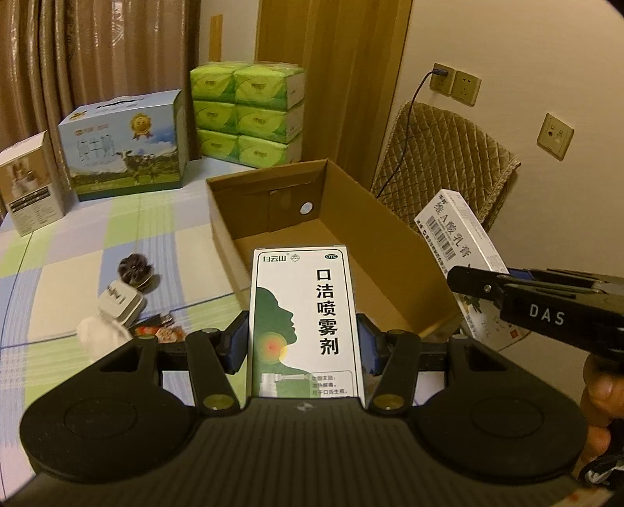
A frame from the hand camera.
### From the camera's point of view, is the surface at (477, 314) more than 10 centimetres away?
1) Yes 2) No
1)

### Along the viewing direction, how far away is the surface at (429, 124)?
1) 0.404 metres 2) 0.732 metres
2)

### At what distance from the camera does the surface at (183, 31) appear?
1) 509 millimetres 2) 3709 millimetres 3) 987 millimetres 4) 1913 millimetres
3)

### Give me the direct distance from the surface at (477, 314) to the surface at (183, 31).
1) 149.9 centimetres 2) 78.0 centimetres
1)

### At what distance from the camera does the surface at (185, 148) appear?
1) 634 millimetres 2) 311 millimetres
1)

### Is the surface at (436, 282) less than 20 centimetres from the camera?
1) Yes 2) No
2)

